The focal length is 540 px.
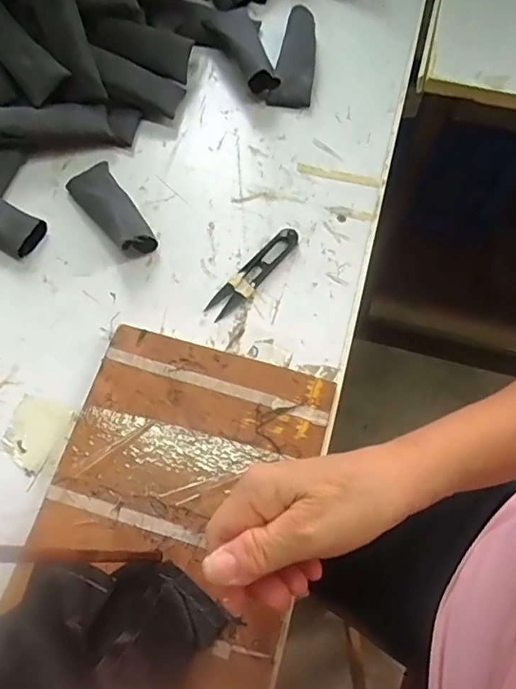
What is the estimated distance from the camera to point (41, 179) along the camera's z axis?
1.636ft

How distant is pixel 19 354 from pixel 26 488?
0.108 m

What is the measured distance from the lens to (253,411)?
0.402 metres

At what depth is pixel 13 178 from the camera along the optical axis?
501 mm

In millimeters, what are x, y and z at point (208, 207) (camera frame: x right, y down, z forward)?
(-44, -121, 482)

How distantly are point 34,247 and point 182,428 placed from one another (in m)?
0.210

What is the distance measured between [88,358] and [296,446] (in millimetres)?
180

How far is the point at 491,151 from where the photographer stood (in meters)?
0.643

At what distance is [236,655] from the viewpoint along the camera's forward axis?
343mm

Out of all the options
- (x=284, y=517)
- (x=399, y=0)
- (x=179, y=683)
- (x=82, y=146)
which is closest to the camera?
(x=284, y=517)

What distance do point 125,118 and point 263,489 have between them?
0.391 metres

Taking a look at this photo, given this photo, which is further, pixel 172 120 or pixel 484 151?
pixel 484 151

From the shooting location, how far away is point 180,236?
1.545 feet

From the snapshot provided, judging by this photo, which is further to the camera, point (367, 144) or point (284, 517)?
point (367, 144)

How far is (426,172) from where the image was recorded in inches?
29.16

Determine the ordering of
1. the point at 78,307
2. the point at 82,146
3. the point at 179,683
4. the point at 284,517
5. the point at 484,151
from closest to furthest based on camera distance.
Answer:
the point at 284,517 → the point at 179,683 → the point at 78,307 → the point at 82,146 → the point at 484,151

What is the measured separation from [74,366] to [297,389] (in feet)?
0.582

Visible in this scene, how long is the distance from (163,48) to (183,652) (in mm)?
502

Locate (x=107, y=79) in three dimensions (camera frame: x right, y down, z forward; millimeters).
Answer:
(-137, -241, 494)

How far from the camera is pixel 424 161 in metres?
0.717

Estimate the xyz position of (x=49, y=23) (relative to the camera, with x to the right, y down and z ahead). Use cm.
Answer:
(-18.1, -27.9, 47.1)

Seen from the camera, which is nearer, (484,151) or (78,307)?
(78,307)

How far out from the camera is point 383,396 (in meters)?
1.162
